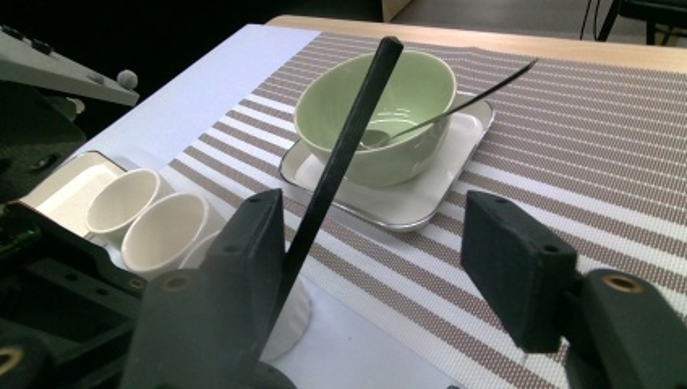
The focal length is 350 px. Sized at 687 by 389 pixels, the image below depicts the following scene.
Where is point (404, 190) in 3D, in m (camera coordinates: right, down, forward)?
(0.048, -0.002, 0.278)

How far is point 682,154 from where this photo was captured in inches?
9.34

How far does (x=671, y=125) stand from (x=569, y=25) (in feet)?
4.961

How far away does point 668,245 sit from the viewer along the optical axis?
0.669 ft

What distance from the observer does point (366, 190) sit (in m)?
0.288

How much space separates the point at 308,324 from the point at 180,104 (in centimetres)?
38.4

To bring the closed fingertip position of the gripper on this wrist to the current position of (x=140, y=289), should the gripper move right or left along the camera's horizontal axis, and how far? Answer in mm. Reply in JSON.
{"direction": "left", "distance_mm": 81}

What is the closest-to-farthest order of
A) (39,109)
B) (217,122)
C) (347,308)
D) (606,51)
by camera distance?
1. (39,109)
2. (347,308)
3. (606,51)
4. (217,122)

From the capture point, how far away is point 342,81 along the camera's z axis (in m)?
0.303

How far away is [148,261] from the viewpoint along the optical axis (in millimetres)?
237

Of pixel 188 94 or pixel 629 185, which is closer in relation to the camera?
pixel 629 185

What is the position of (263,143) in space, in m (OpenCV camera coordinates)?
(-0.084, -0.053, 0.373)

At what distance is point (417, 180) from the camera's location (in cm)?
28.0

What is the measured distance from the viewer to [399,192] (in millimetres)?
278

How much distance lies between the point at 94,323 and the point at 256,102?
0.352 metres

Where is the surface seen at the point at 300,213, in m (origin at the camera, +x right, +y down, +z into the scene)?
(-0.035, 0.017, 0.296)

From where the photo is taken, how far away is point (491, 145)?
0.287 m

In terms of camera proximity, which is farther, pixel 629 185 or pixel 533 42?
pixel 533 42

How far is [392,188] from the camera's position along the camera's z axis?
282 millimetres

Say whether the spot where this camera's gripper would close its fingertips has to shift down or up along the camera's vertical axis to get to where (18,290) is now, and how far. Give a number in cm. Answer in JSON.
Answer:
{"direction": "down", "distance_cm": 2.3}

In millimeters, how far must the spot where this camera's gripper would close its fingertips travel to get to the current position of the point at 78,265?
101

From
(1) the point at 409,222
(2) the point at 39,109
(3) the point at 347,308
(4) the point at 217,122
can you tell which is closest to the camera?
(2) the point at 39,109

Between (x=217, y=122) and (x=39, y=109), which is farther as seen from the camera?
(x=217, y=122)

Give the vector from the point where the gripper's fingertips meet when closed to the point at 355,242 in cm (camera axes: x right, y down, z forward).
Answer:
(0.1, 3.0, 15.1)

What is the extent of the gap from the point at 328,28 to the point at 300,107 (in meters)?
0.295

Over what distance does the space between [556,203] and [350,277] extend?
0.492 feet

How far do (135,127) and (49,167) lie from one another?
0.420 m
